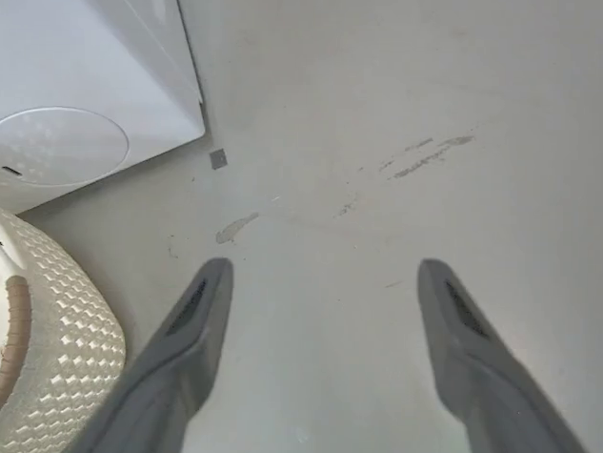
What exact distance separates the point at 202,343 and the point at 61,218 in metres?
0.513

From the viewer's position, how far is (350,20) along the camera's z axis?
54.1 cm

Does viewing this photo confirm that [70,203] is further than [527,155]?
Yes

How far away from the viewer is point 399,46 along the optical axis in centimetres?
51.9

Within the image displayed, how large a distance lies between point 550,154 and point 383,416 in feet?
0.956

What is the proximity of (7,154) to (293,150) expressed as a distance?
0.268 metres

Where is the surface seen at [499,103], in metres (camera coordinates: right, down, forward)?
(0.196, -0.123, 0.478)

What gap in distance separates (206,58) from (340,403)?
16.28 inches

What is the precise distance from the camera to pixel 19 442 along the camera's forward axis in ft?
1.125

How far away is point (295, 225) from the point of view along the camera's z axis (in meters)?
0.475

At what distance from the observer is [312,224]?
472 mm

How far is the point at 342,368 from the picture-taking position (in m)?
0.414

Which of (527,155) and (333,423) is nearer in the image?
(333,423)

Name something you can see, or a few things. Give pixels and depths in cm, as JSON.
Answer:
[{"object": "basket", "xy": [19, 316], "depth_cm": 29.3}]

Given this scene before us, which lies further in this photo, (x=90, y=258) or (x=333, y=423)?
(x=90, y=258)

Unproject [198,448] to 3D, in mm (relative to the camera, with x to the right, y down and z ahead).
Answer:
(-96, 203, 411)

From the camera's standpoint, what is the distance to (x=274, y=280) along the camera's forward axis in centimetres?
45.8

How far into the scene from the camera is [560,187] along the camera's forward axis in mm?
435
